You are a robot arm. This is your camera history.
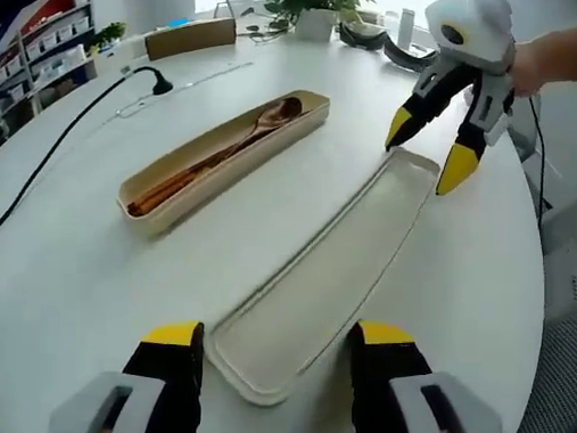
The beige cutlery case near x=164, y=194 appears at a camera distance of 16.5 centimetres.
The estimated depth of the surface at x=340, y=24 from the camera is 62.1 centimetres.
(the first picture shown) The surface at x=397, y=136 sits 22.0 centimetres from the camera.
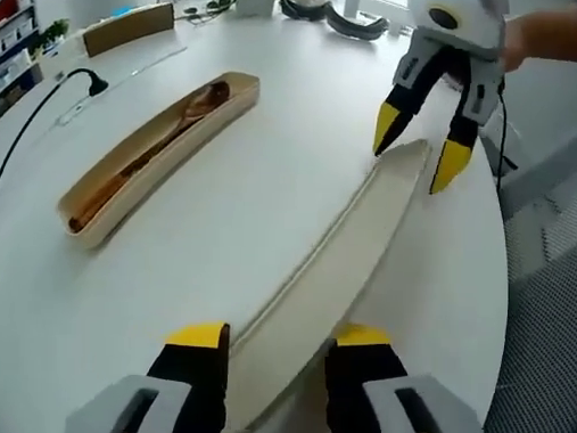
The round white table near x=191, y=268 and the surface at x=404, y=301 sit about 13.6 centimetres from each other.
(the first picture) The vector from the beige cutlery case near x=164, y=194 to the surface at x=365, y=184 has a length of 16.3 centimetres.
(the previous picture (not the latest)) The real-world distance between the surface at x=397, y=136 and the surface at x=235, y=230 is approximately 18.5 centimetres.
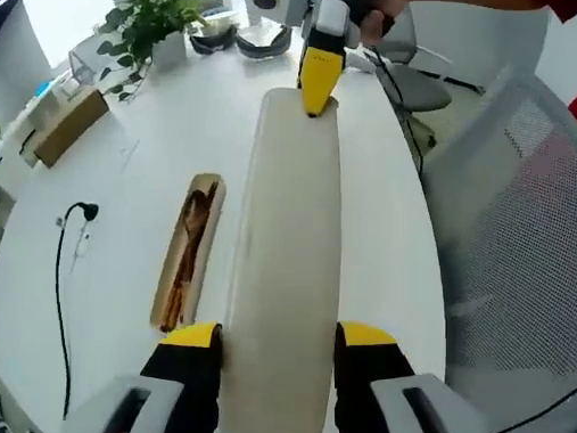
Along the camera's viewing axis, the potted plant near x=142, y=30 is 47.9 centimetres out.
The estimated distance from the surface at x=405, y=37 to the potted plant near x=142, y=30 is 137.7 centimetres.
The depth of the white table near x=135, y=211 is 35.2 centimetres.
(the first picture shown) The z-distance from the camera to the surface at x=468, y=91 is 38.3 centimetres.
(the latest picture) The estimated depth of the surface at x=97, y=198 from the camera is 37.7 centimetres.
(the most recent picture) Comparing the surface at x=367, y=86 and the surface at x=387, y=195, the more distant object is the surface at x=367, y=86.
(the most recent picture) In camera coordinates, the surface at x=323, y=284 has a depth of 10.6 centimetres.
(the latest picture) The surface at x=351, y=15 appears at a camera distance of 15.2 centimetres.
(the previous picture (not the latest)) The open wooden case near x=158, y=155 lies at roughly 15.5 centimetres from the camera.
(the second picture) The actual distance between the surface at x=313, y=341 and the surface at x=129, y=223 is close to 14.5 centimetres.
